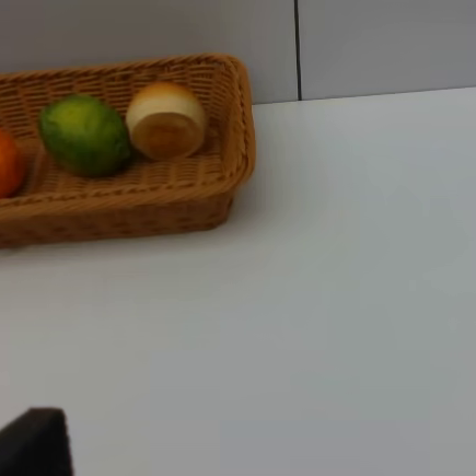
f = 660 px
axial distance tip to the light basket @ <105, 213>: 0.388m
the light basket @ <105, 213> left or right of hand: left
